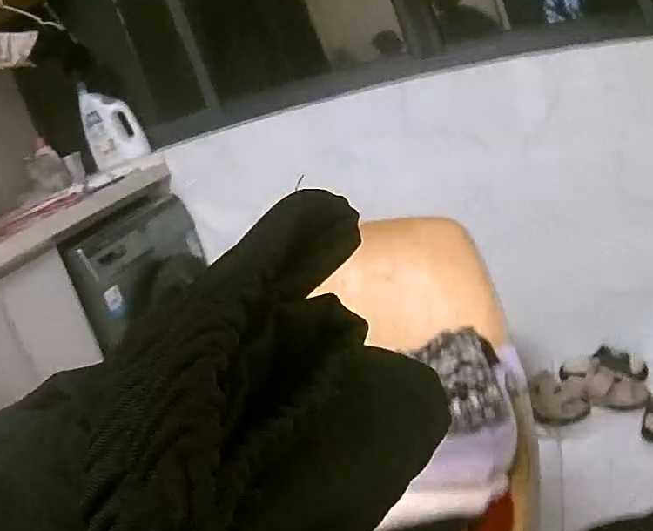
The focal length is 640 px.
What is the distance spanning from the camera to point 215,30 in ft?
7.05

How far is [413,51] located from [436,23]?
12.5 centimetres

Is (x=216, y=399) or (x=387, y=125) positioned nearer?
(x=216, y=399)

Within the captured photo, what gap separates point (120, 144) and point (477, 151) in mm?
1252

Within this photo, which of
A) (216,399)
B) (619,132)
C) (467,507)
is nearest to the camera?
(216,399)

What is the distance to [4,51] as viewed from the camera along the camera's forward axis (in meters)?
2.06

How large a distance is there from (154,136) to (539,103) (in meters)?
1.35

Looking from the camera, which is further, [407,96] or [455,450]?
[407,96]

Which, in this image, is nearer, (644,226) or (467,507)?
(467,507)

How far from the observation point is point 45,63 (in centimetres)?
227.0

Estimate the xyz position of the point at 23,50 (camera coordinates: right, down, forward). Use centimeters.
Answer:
(-104.0, -83.5, 211.6)

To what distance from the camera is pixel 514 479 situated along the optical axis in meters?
0.74

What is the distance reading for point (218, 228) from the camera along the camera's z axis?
91.32 inches

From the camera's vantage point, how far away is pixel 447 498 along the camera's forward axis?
720 millimetres

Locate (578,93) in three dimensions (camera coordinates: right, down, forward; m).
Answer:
(0.786, -0.546, 1.848)

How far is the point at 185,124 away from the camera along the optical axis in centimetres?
228.7

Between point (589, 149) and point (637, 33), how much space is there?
1.381 feet

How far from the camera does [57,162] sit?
2.31 meters

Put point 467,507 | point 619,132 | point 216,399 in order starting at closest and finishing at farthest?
point 216,399 → point 467,507 → point 619,132

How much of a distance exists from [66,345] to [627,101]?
1.81 m

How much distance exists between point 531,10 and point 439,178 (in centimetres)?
63.8

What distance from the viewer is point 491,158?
2.00 metres

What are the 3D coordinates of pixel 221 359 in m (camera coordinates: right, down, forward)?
(-0.018, 0.016, 0.110)
